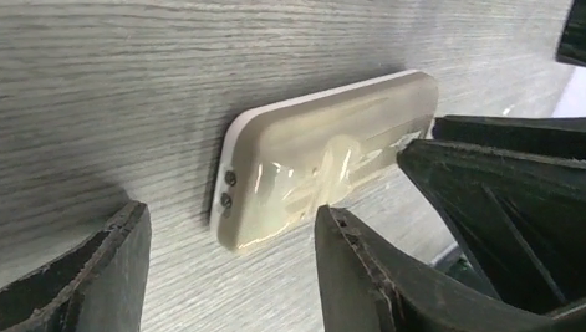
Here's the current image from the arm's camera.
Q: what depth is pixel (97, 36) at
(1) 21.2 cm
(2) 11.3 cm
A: 2
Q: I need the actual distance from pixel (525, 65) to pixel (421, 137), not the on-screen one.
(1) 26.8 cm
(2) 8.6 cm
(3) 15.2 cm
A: 1
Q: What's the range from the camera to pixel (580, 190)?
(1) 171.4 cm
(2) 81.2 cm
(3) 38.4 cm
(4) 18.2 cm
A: 4
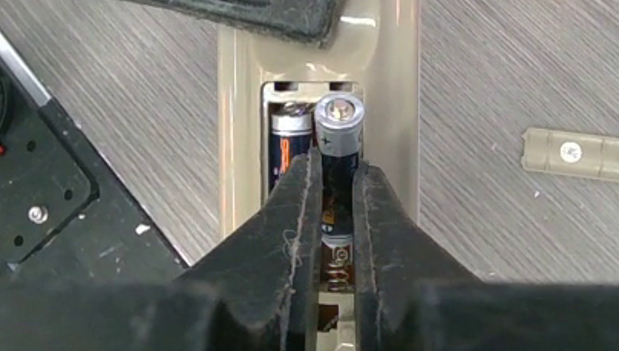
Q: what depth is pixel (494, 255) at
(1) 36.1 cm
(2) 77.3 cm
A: 1
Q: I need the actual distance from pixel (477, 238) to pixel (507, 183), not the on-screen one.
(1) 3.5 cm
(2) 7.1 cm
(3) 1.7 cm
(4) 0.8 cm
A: 1
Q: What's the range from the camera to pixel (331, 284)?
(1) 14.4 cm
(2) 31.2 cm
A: 1
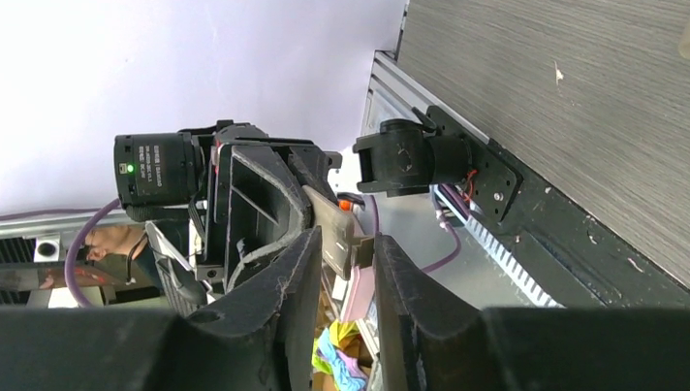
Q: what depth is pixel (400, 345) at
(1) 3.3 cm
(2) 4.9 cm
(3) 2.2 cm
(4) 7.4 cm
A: 4
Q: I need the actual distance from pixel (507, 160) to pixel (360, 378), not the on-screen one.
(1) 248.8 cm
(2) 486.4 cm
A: 1
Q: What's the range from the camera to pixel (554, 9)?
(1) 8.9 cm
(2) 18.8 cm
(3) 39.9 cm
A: 3
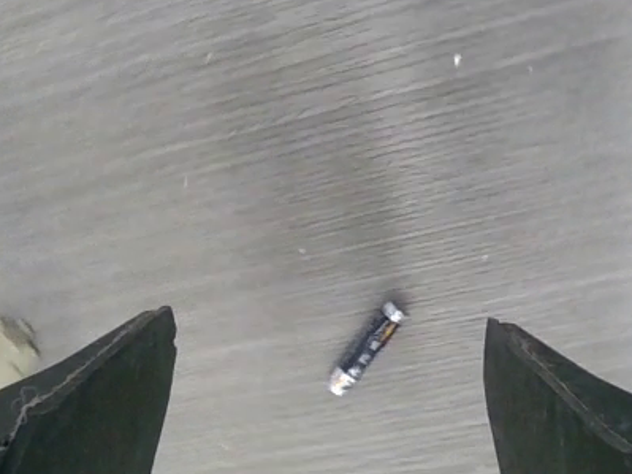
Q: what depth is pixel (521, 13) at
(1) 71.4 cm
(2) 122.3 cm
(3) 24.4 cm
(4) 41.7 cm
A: 3
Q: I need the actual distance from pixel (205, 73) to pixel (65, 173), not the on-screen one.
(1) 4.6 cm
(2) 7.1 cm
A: 2
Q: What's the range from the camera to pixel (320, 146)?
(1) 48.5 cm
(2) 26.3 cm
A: 2
